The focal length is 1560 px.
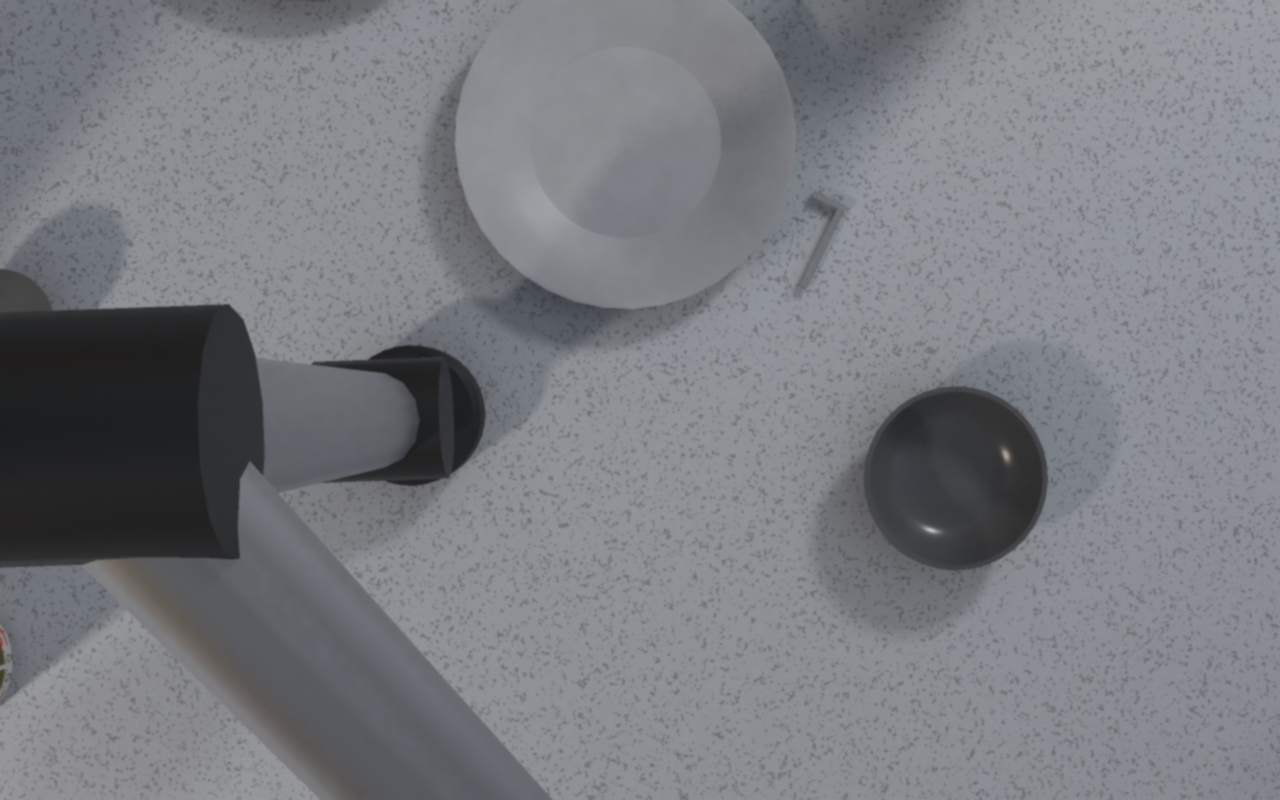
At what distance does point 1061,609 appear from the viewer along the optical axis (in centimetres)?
92.5

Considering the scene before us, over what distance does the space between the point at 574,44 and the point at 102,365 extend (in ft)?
1.975

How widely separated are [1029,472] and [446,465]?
34.5 centimetres

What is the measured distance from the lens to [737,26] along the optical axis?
903 millimetres

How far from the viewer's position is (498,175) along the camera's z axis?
2.984 ft

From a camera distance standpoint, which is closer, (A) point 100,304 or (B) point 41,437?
(B) point 41,437

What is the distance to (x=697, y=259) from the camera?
90.8 centimetres

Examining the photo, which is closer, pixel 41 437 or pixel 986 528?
pixel 41 437

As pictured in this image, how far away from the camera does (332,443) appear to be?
553 millimetres

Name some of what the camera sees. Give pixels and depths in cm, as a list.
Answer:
- hex key (824, 237): 91.7 cm

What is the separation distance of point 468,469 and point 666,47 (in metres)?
0.274

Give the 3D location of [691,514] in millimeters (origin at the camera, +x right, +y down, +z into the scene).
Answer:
(30, 68, 924)

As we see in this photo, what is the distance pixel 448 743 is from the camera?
1.389 feet

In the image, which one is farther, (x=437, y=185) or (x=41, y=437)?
(x=437, y=185)

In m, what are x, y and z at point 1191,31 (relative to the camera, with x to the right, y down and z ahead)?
(0.325, -0.217, 0.921)

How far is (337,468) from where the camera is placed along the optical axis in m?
0.593

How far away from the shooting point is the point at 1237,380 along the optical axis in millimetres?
924

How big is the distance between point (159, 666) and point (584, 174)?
38.4cm
